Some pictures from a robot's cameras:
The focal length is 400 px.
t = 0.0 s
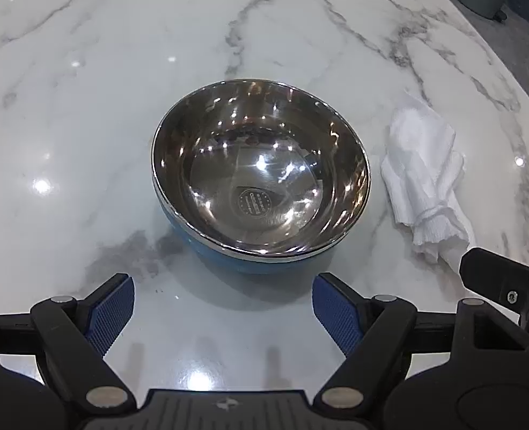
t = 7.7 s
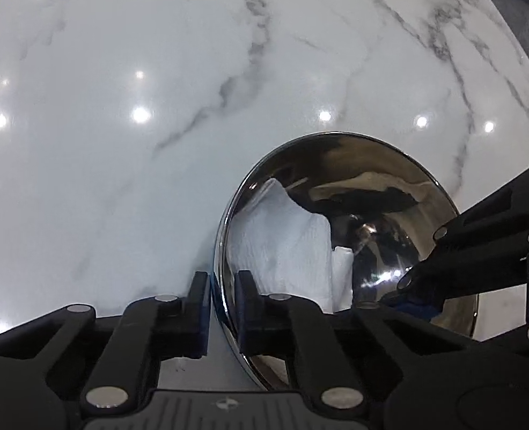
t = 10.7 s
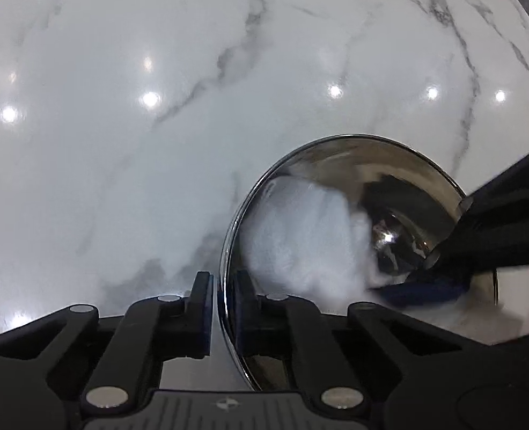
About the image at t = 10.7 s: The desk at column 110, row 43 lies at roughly 23.0 centimetres from the camera.
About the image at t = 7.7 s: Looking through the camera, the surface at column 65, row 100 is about 21.5 centimetres away.
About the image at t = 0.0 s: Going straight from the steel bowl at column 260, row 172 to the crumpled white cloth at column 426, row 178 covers 13.5 centimetres.
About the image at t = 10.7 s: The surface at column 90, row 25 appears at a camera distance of 23.0 centimetres.
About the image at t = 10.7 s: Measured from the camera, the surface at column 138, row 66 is 23.0 centimetres away.
